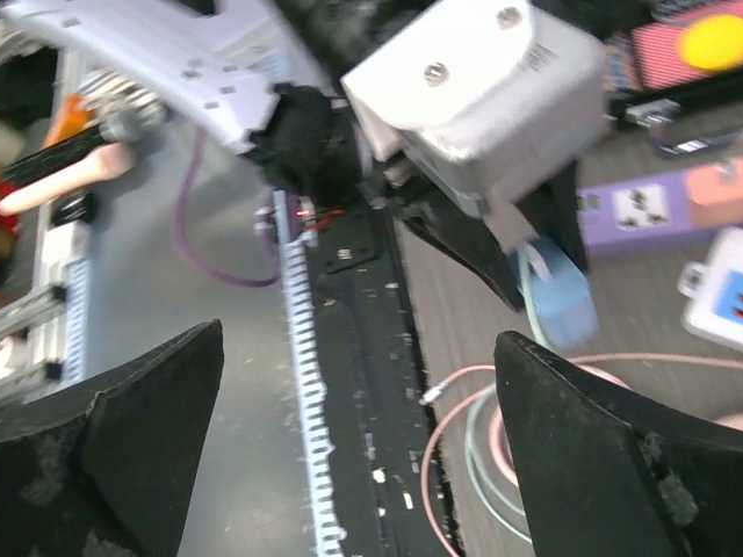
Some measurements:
In the camera image, which side of the hand is the plug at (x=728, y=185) on: right or left?
right
Can you tell me whether moving the gripper 0.4 metres forward would bring its fingertips beyond the plug?
yes
